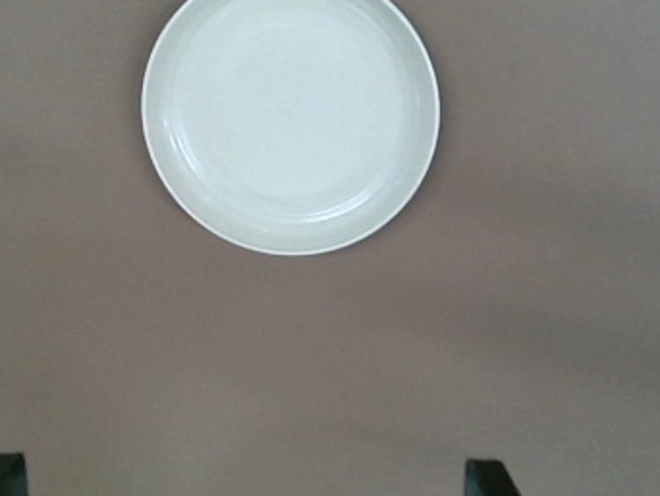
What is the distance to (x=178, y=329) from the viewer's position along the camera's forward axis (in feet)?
1.911

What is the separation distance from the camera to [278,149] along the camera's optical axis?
0.522 meters

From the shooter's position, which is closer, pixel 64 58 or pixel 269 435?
pixel 64 58

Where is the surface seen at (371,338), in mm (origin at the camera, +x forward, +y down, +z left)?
(580, 69, -31)

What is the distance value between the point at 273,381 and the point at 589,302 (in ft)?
0.814

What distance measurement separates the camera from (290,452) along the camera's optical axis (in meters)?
0.622

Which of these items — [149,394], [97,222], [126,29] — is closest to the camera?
[126,29]

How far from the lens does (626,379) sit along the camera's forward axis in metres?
0.585

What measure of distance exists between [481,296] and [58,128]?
33.2 cm

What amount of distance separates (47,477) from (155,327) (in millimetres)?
181

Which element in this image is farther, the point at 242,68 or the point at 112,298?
the point at 112,298

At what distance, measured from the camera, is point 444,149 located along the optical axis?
20.53 inches

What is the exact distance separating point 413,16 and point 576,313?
0.251 metres

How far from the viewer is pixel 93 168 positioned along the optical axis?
53.6 cm

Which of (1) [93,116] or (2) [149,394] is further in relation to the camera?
(2) [149,394]

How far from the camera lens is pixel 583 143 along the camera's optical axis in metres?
0.517

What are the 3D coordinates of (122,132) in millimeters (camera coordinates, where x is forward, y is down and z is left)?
(525, -83, 149)

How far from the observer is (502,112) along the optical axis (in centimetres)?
51.1

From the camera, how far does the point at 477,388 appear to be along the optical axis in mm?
592

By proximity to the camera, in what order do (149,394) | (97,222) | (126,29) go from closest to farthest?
(126,29) < (97,222) < (149,394)

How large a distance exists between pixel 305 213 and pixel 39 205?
0.200 m

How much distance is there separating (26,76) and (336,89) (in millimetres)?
219

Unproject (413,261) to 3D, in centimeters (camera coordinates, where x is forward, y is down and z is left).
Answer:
(55.4, 0.9, -6.1)
